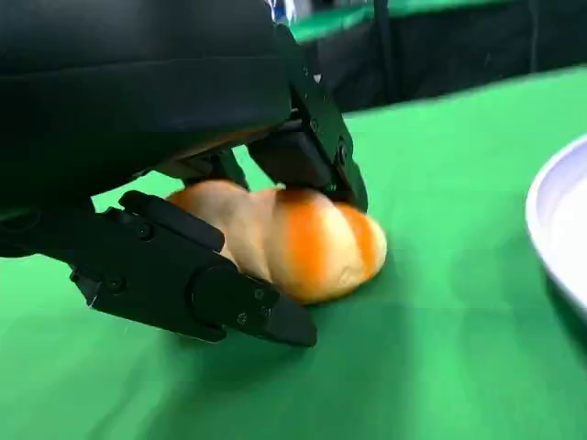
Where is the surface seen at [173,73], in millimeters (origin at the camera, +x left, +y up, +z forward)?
(23, 27, 65)

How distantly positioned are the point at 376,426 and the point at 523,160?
0.189 metres

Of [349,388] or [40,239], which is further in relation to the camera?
[349,388]

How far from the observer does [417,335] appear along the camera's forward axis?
4.90 inches

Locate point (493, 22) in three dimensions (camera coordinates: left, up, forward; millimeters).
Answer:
(-320, 328, 585)

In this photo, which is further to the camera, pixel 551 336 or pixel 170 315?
pixel 551 336

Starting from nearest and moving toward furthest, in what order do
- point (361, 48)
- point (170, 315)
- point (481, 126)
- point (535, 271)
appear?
point (170, 315) < point (535, 271) < point (481, 126) < point (361, 48)

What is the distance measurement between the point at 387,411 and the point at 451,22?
2.218 ft

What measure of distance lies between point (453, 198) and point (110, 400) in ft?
0.625

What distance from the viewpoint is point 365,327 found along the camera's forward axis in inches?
5.30

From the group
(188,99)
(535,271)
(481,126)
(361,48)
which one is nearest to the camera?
(188,99)

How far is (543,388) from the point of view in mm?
96

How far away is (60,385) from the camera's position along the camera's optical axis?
15.5 centimetres

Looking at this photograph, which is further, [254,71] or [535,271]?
[535,271]

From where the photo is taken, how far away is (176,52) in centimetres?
6.6

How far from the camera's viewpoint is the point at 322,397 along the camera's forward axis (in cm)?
11.3

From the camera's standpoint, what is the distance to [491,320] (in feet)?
0.397

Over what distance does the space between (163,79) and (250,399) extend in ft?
0.338

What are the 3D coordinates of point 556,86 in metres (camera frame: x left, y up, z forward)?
(-0.236, 0.124, 0.327)

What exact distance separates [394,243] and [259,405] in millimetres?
99

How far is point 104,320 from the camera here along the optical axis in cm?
19.2

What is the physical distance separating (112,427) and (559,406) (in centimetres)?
13.9

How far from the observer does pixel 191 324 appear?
0.306ft
